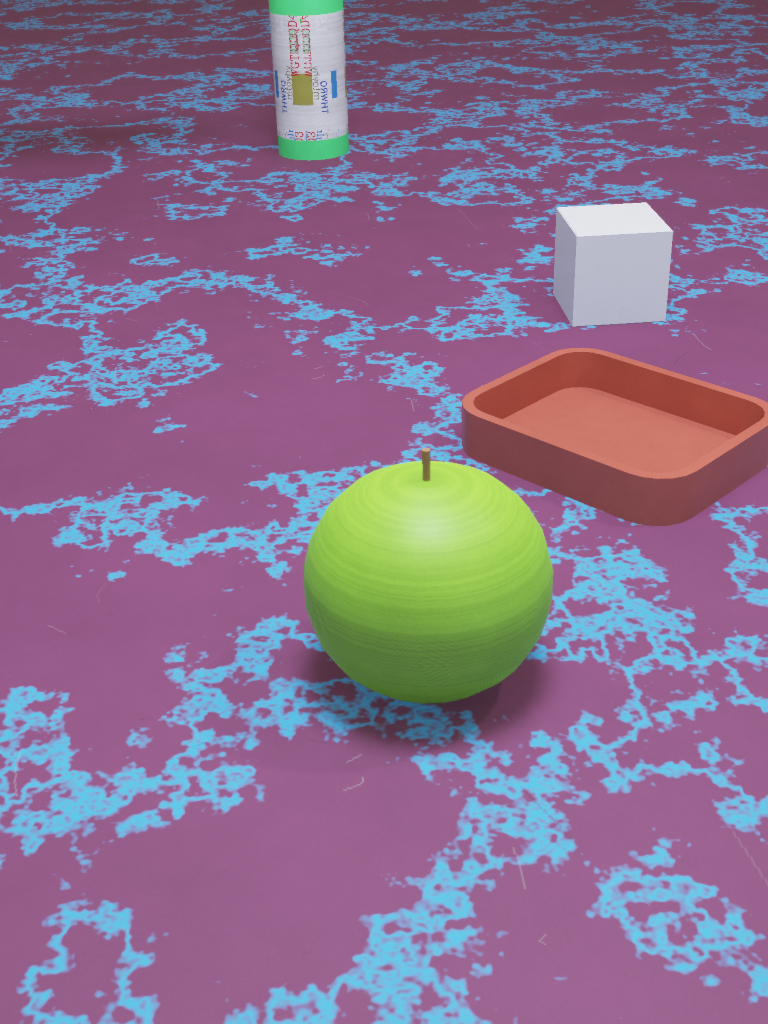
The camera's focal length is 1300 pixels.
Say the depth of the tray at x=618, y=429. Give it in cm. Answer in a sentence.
The tray at x=618, y=429 has a depth from the camera of 57.8 cm.
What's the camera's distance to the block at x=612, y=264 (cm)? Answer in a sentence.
The camera's distance to the block at x=612, y=264 comes out to 67.7 cm.
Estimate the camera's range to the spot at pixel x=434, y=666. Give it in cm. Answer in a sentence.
The spot at pixel x=434, y=666 lies at roughly 38.2 cm from the camera.
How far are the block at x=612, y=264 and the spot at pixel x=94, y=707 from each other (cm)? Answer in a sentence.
The estimated distance from the spot at pixel x=94, y=707 to the block at x=612, y=264 is 38.4 cm.
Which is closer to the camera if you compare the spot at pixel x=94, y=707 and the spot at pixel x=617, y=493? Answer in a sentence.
Checking the spot at pixel x=94, y=707 against the spot at pixel x=617, y=493, the one with less depth is the spot at pixel x=94, y=707.
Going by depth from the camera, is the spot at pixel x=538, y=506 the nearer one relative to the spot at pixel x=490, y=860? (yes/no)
no
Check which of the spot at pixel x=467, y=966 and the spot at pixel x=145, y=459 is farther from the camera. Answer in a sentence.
Looking at the spot at pixel x=467, y=966 and the spot at pixel x=145, y=459, the one further back is the spot at pixel x=145, y=459.
